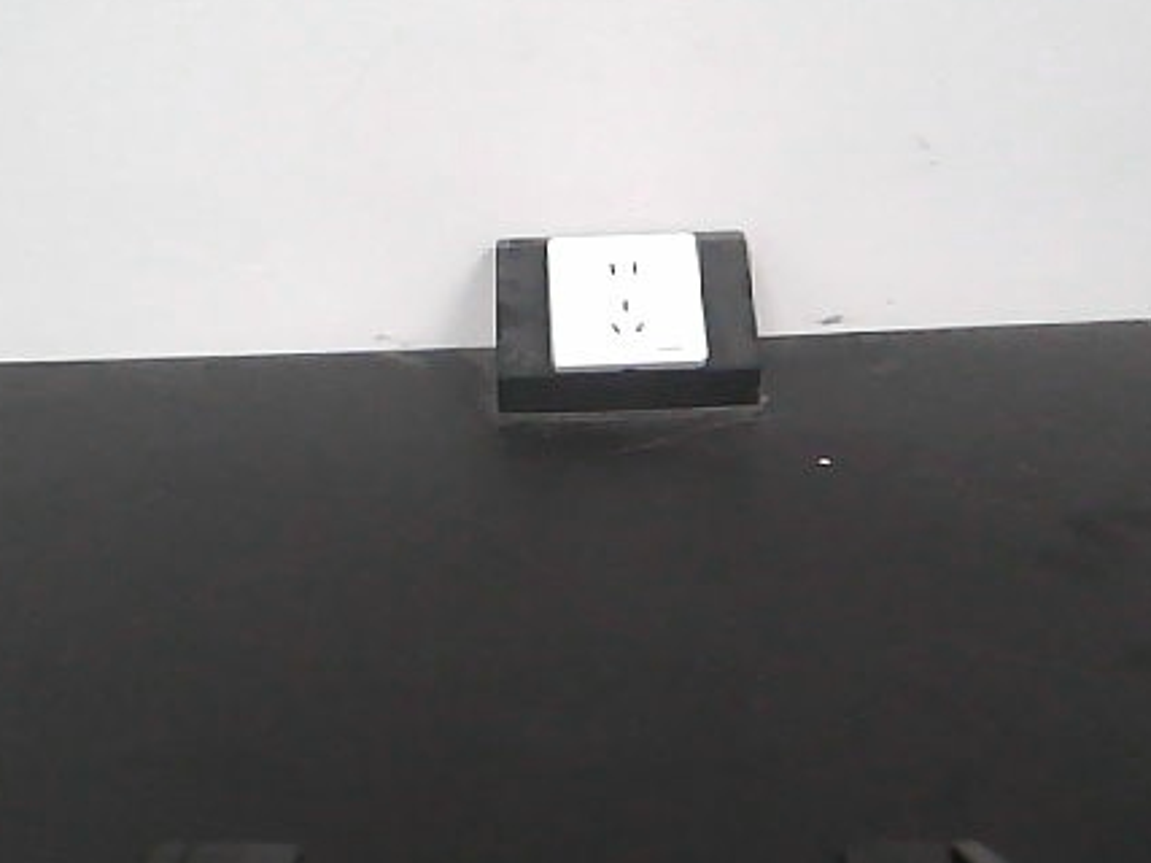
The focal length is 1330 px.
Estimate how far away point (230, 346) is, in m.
0.808
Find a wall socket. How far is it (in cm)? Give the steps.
Location: (626, 289)
Edges: (551, 306), (702, 298)
Size in pixels = √((702 − 551)² + (306 − 298)²) = 151 px
True size ≈ 8.4 cm
Depth = focal length × true size ÷ size in pixels = 1330 × 8.4 ÷ 151 = 74.0 cm
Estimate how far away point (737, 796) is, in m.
0.496
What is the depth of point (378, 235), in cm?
77.0
